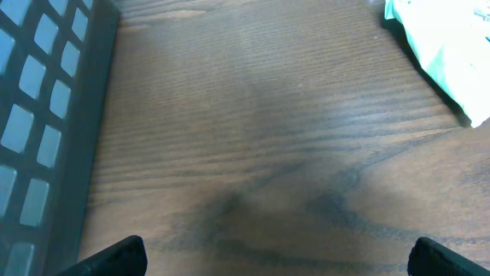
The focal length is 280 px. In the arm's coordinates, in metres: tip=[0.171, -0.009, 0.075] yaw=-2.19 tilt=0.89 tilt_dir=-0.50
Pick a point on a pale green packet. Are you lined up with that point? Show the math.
Pale green packet: pixel (481, 55)
Where the gripper would land if lowered vertically: (292, 264)
Error right in the picture ≈ 0.130 m
Error up in the picture ≈ 0.127 m
Picture right, in the arm's axes = (cos(yaw), sin(yaw)) = (cos(-2.19), sin(-2.19)) = (-0.580, -0.814)
Picture up, in the arm's axes = (-sin(yaw), cos(yaw)) = (0.814, -0.580)
Move = error right · picture right + error up · picture up = 0.130 · (-0.580, -0.814) + 0.127 · (0.814, -0.580) = (0.028, -0.179) m
Target = tip + move = (0.171, -0.009) + (0.028, -0.179) = (0.199, -0.188) m
Length of the move = √(0.028² + (-0.179)²) = 0.181 m
Lined up (within 0.02 m)? 0.181 ≥ 0.02, so no
